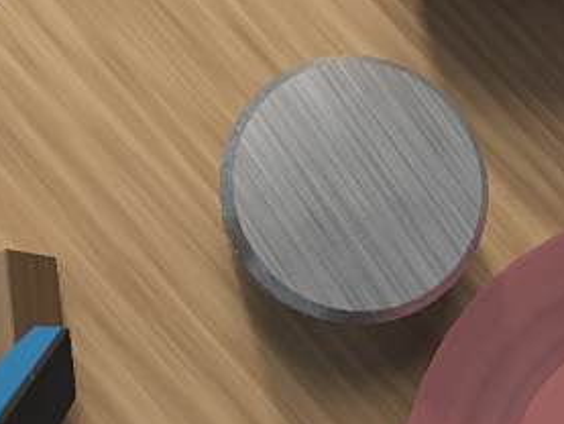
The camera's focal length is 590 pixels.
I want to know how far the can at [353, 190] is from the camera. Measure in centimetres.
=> 17.9
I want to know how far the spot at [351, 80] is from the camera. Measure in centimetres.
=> 18.3
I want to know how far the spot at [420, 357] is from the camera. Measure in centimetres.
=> 21.0
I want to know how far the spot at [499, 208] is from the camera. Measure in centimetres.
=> 21.9
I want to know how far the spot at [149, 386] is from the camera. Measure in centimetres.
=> 20.0
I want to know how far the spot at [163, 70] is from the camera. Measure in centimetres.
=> 21.4
